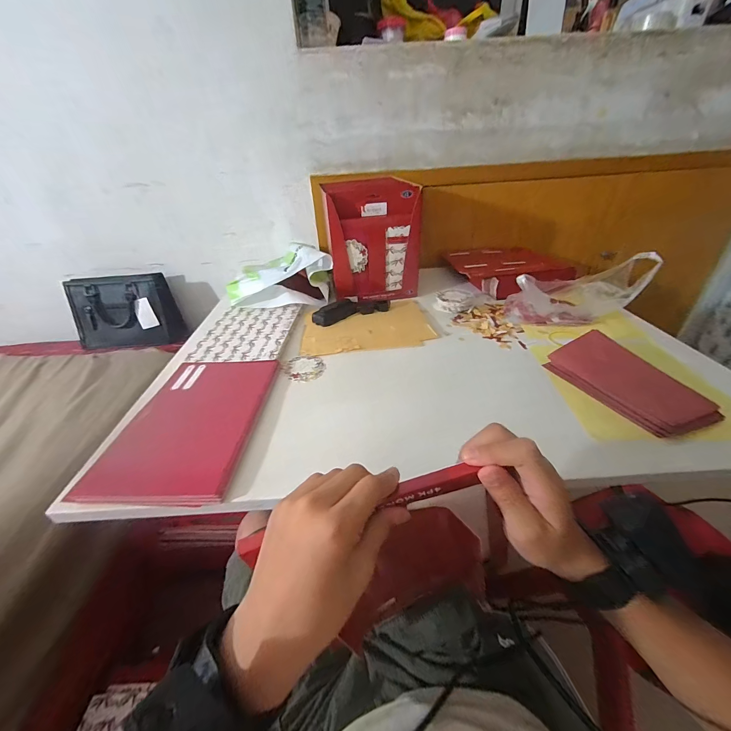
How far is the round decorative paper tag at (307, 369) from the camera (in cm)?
54.9
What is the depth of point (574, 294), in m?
0.553
